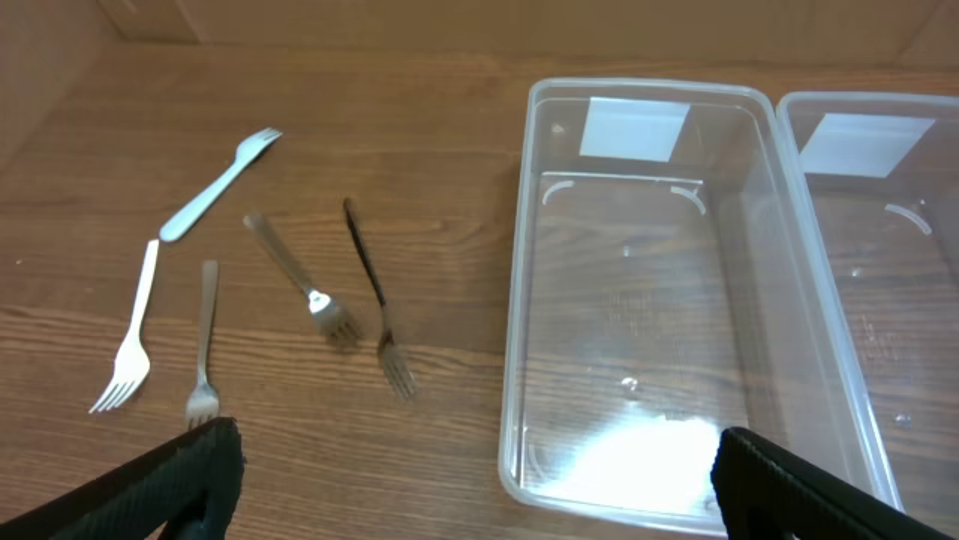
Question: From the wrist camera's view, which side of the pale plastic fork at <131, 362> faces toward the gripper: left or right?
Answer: right

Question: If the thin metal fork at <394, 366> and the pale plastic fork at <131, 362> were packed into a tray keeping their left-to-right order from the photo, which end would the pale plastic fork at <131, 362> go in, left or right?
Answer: left

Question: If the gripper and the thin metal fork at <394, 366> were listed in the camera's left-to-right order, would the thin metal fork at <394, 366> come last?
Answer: no

